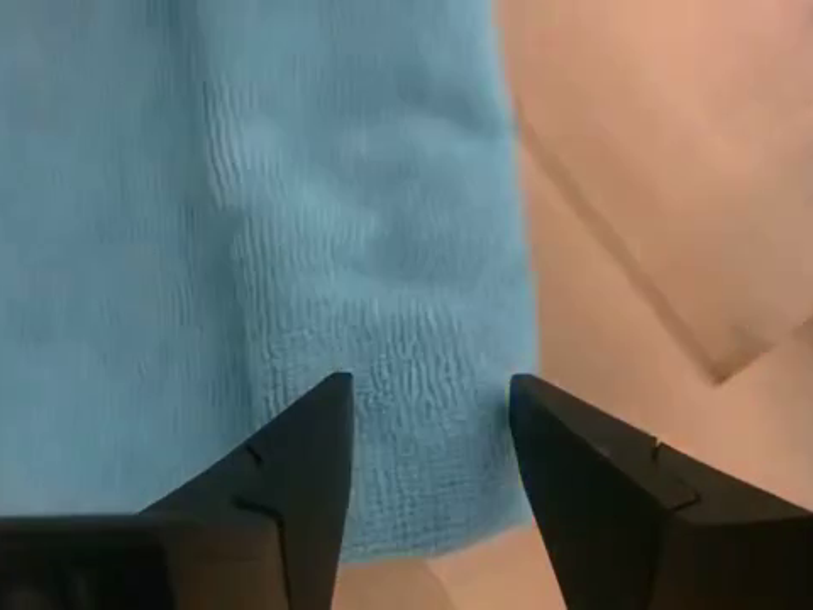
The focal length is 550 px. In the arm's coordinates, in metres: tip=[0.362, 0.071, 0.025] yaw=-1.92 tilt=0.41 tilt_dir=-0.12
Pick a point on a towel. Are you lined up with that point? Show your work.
Towel: pixel (202, 210)
Spot straight below the gripper: (449, 395)
Gap right in the picture ≈ -0.066 m
Gap up in the picture ≈ 0.045 m
Picture right, in the arm's axes = (cos(yaw), sin(yaw)) = (cos(-1.92), sin(-1.92)) = (-0.342, -0.940)
Picture up, in the arm's axes = (-sin(yaw), cos(yaw)) = (0.940, -0.342)
Move = gap right × picture right + gap up × picture up = -0.066 × (-0.342, -0.940) + 0.045 × (0.940, -0.342) = (0.065, 0.047) m
Goal = tip + move = (0.362, 0.071) + (0.065, 0.047) = (0.427, 0.118) m
Distance to move = √(0.065² + 0.047²) = 0.080 m
Lined up (within 0.02 m)? 0.080 ≥ 0.02, so no
